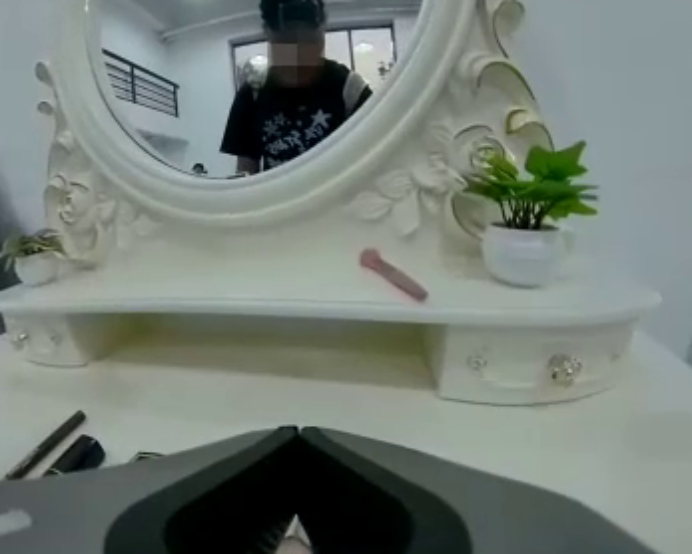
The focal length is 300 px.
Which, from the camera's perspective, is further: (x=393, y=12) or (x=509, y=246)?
(x=393, y=12)

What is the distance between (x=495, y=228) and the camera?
0.221 meters

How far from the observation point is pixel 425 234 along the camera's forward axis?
307mm

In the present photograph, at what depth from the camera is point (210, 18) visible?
3.523m

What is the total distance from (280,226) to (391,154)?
0.136 meters

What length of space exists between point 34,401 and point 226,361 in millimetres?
217

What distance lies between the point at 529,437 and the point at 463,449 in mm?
52

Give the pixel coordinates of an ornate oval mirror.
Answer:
(250, 0)

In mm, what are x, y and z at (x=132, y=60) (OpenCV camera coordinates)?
(-3124, -3360, 3312)

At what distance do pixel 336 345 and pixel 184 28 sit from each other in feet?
18.969

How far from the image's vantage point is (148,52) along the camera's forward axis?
3495mm

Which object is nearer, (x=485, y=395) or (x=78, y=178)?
(x=485, y=395)

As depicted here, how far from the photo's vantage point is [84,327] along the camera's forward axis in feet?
0.891

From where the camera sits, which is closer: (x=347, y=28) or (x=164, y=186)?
(x=164, y=186)

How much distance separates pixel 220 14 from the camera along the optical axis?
3.480 metres

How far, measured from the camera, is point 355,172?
0.283 meters

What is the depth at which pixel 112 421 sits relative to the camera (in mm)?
197

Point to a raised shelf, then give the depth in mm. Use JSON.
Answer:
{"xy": [330, 307], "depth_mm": 211}

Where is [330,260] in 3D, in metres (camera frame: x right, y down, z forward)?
(-0.017, -0.018, 0.319)
